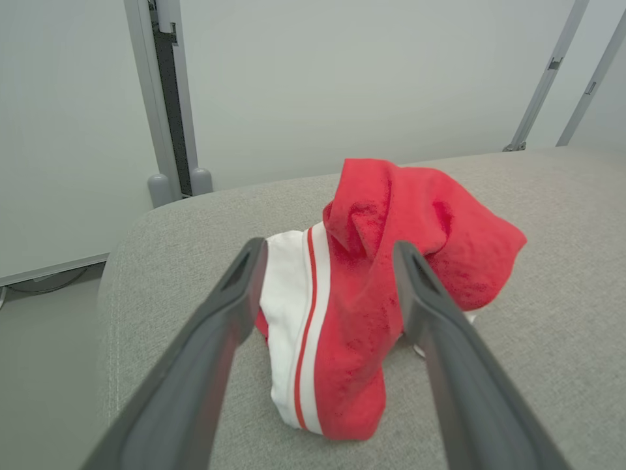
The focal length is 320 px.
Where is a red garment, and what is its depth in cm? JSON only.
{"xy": [375, 287], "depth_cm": 15.5}
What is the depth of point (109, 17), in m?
0.450
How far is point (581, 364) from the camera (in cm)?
23.0
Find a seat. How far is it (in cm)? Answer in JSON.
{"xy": [602, 294], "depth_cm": 29.0}
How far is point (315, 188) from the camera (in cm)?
41.4
